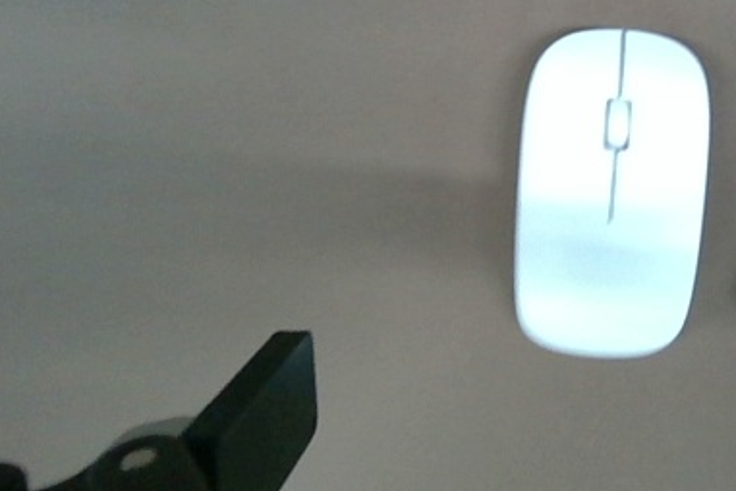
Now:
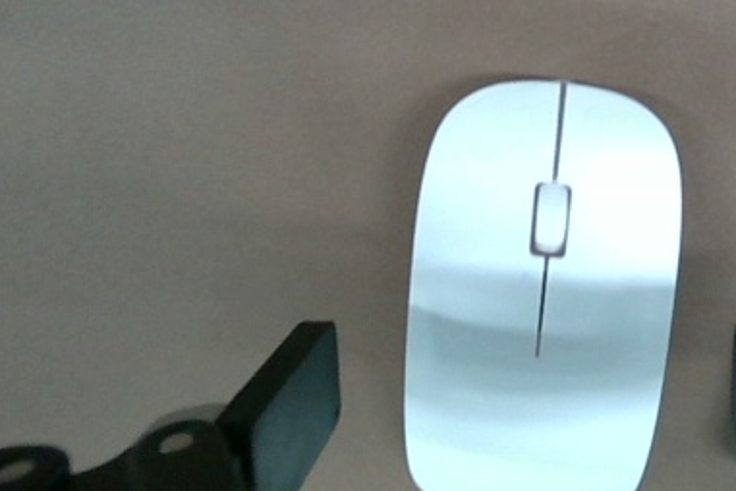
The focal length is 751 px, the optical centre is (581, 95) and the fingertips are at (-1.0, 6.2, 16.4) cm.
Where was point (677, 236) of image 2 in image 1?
[707, 140]
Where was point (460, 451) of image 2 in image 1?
[556, 302]
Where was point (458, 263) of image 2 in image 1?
[554, 161]
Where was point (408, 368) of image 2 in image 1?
[517, 247]
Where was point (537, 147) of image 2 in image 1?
[606, 76]
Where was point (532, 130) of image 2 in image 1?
[602, 64]
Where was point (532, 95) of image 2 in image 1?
[601, 40]
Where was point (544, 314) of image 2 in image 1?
[615, 190]
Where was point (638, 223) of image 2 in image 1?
[679, 126]
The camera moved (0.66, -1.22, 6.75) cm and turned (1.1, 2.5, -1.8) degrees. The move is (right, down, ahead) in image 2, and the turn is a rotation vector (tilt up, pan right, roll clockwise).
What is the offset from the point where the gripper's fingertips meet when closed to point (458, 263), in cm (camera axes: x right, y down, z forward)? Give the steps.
In image 1: (554, 161)
Lens distortion: small
Without the rotation = (554, 161) rotated by (-1.1, -2.5, 1.8) degrees = (519, 174)
Disparity in y = 174 - 263 = -89 px
Pixels from centre = 174 - 95 = 79 px
Depth = (focal length · move down - pixels from centre · move ahead) / disparity = (751 · (-1.22) - 79 · 6.75) / (-89) = (-916.22 - 533.25) / (-89) = -1449.47 / (-89) = 16.3 cm
Right of the camera = (x - centre x) · depth / focal length = (458 - 581) · 16.3 / 751 = -2.7 cm
Down from the camera = (y - centre y) · depth / focal length = (263 - 95) · 16.3 / 751 = 3.6 cm
From the fingertips = (right, down, depth) - fingertips = (-2.7, 3.6, 16.3) - (-1.0, 6.2, 16.4) = (-1.7, -2.6, -0.1) cm
If I closed now, would that point be between the fingertips? no
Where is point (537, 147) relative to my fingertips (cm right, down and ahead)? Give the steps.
In image 1: (606, 76)
Lens distortion: small
Without the rotation = (606, 76) rotated by (-1.1, -2.5, 1.8) degrees = (574, 91)
Disparity in y = 91 - 147 = -56 px
Pixels from centre = 91 - 95 = -4 px
Depth = (focal length · move down - pixels from centre · move ahead) / disparity = (751 · (-1.22) - (-4) · 6.75) / (-56) = (-916.22 - (-27)) / (-56) = -889.22 / (-56) = 15.9 cm
Right of the camera = (x - centre x) · depth / focal length = (537 - 581) · 15.9 / 751 = -0.9 cm
Down from the camera = (y - centre y) · depth / focal length = (147 - 95) · 15.9 / 751 = 1.1 cm
From the fingertips = (right, down, depth) - fingertips = (-0.9, 1.1, 15.9) - (-1.0, 6.2, 16.4) = (0.1, -5.1, -0.5) cm
If I closed now, would that point be between the fingertips? no
